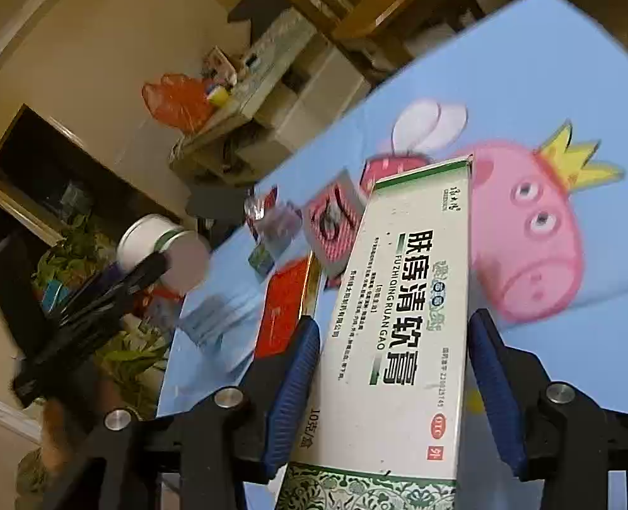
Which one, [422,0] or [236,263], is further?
[422,0]

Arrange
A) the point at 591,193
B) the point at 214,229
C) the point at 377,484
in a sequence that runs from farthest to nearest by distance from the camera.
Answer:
the point at 214,229 > the point at 591,193 > the point at 377,484

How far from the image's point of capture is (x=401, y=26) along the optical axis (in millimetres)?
719

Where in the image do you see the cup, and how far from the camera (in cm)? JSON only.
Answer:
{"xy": [158, 244], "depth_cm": 31.6}

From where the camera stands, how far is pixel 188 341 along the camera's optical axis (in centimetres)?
52.5

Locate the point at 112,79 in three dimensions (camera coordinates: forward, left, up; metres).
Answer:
(2.954, 1.933, 1.510)

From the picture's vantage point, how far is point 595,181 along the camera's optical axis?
168 millimetres

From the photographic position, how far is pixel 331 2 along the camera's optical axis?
1016 millimetres

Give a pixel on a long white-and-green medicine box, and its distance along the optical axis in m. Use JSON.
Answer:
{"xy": [405, 321], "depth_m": 0.107}

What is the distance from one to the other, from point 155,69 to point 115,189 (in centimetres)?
116.0

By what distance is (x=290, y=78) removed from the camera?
1.51m

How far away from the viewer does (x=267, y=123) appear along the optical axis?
1461 mm

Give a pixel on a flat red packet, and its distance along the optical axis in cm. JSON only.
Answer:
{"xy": [285, 308], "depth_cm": 32.4}

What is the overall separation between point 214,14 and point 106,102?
139.6 centimetres

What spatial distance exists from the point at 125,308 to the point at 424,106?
0.31 metres

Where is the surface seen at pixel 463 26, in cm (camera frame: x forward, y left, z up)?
(113.6, -50.7, 82.0)

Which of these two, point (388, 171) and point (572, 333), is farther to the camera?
point (388, 171)

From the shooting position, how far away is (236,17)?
10.267ft

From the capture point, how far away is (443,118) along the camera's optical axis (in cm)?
30.5

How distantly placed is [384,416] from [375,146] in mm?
312
